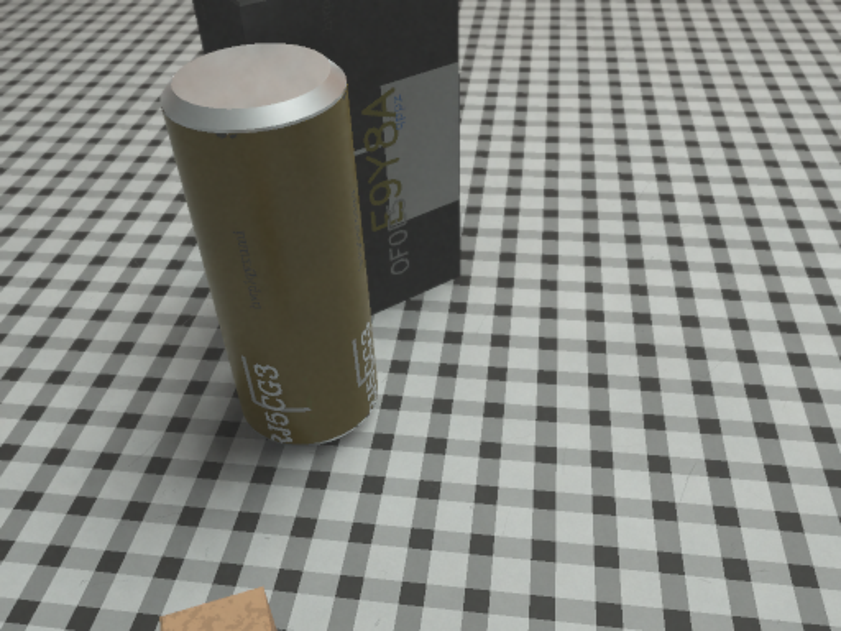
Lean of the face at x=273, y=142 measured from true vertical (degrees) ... 0
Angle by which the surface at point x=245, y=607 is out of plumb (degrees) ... 90
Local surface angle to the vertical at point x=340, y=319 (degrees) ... 0
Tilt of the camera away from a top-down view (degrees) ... 50
